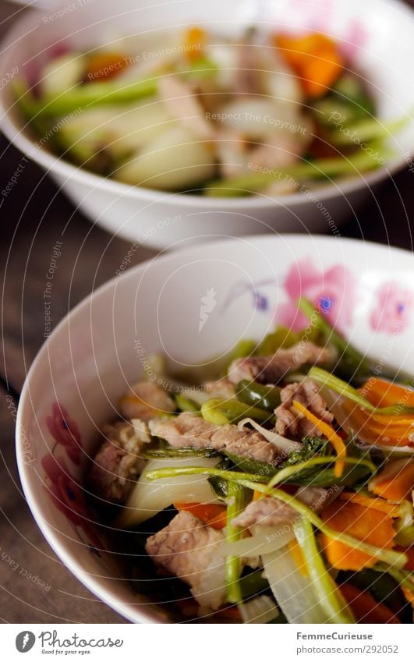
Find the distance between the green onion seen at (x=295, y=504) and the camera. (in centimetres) 31.9 cm
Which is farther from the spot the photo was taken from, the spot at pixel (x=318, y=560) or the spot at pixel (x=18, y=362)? The spot at pixel (x=18, y=362)
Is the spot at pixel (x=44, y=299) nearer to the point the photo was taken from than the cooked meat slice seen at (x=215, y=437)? No
